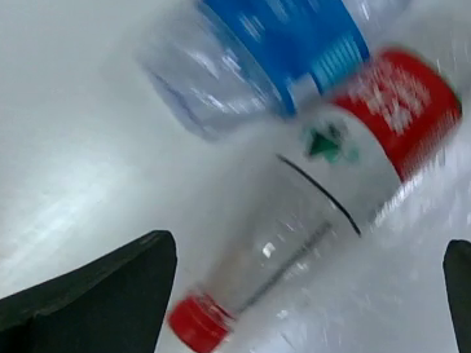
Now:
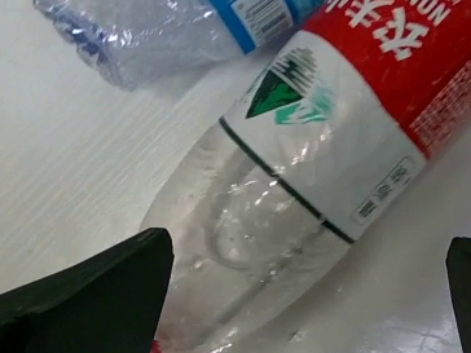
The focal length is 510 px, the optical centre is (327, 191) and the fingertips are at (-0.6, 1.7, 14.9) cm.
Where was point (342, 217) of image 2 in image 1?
[359, 219]
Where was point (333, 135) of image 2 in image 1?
[359, 171]
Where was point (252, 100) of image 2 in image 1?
[309, 147]
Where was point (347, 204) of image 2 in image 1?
[364, 212]
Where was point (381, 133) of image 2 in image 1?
[385, 172]
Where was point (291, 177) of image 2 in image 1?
[336, 195]
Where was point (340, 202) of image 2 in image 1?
[361, 210]
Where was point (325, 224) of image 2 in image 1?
[351, 222]
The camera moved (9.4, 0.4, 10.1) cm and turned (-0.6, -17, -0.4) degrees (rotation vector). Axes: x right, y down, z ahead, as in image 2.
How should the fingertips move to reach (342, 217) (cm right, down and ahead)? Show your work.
Same point in image 1: (359, 219)
Lens distortion: small
With the camera's turn undone = (359, 219) rotated by (0.6, 17, 0.4) degrees = (518, 216)
Parallax in x = 518 - 342 = 176 px
Pixels from centre = 518 - 327 = 191 px
Depth = (focal length · move right - pixels from centre · move ahead) / parallax = (510 · 9.4 - 191 · 10.1) / 176 = (4794 - 1929.1) / 176 = 2864.9 / 176 = 16.3 cm
Right of the camera = (x - centre x) · depth / focal length = (342 - 327) · 16.3 / 510 = 0.5 cm
Down from the camera = (y - centre y) · depth / focal length = (217 - 191) · 16.3 / 510 = 0.8 cm
Offset = (right, down, depth) - fingertips = (0.5, 0.8, 16.3) - (-0.6, 1.7, 14.9) = (1.1, -0.9, 1.4) cm
Between the fingers? maybe
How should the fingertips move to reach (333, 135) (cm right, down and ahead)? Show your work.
Same point in image 1: (359, 171)
Lens distortion: small
With the camera's turn undone = (359, 171) rotated by (0.6, 17, 0.4) degrees = (519, 165)
Parallax in x = 519 - 333 = 186 px
Pixels from centre = 519 - 327 = 192 px
Depth = (focal length · move right - pixels from centre · move ahead) / parallax = (510 · 9.4 - 192 · 10.1) / 186 = (4794 - 1939.2) / 186 = 2854.8 / 186 = 15.3 cm
Right of the camera = (x - centre x) · depth / focal length = (333 - 327) · 15.3 / 510 = 0.2 cm
Down from the camera = (y - centre y) · depth / focal length = (135 - 191) · 15.3 / 510 = -1.7 cm
Offset = (right, down, depth) - fingertips = (0.2, -1.7, 15.3) - (-0.6, 1.7, 14.9) = (0.8, -3.4, 0.4) cm
Between the fingers? no
